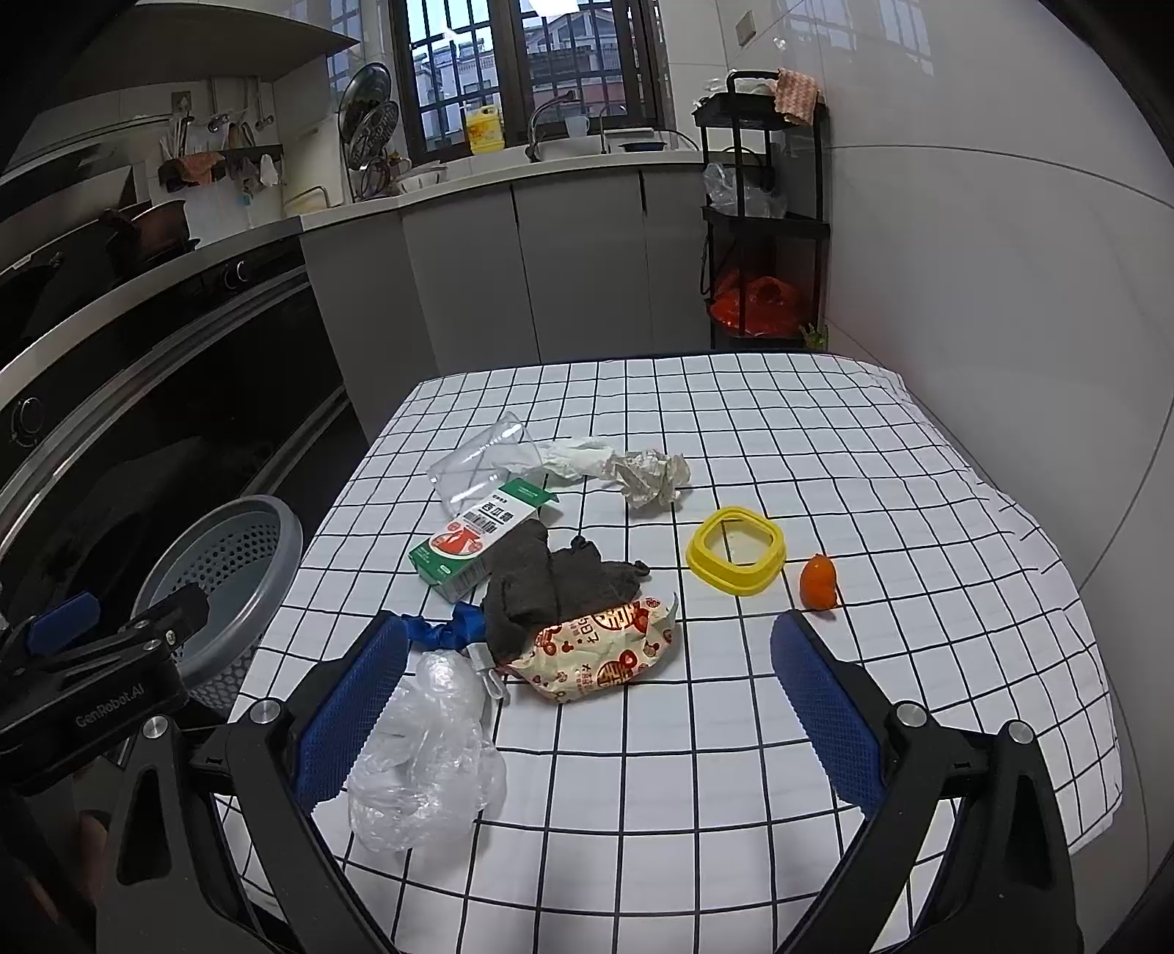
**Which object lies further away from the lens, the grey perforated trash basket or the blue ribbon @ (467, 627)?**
the grey perforated trash basket

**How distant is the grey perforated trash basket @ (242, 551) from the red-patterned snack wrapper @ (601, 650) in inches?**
20.3 inches

